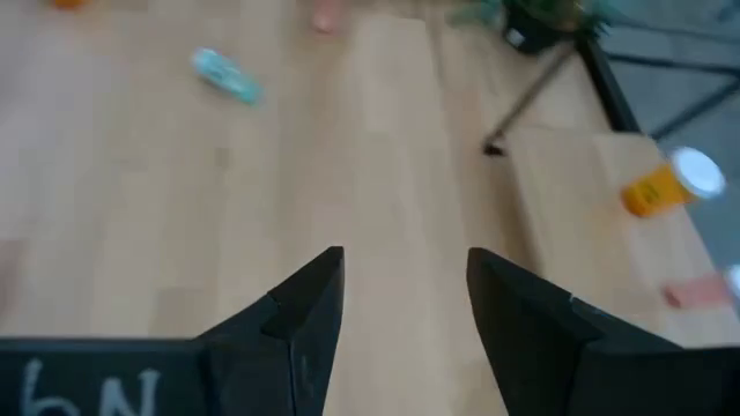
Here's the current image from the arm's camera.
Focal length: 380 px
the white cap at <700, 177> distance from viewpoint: 32.5 centimeters
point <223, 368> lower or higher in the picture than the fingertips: lower
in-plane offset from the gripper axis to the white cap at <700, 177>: 27.8 centimeters to the right, 3.5 centimeters down
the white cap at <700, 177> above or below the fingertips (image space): above
